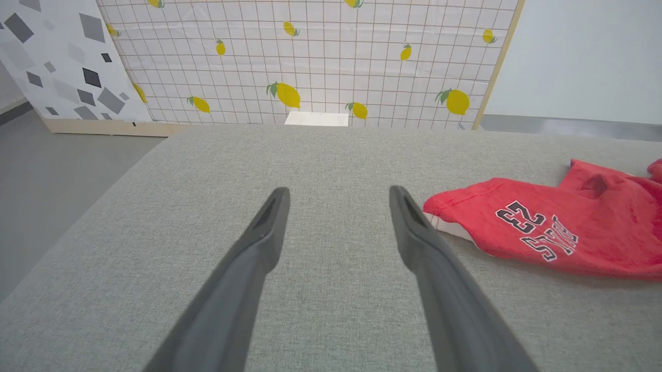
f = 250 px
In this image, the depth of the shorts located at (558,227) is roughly 21 cm.
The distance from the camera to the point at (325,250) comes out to 23 cm.
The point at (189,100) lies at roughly 93 cm from the camera.
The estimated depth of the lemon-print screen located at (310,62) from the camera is 81 cm.
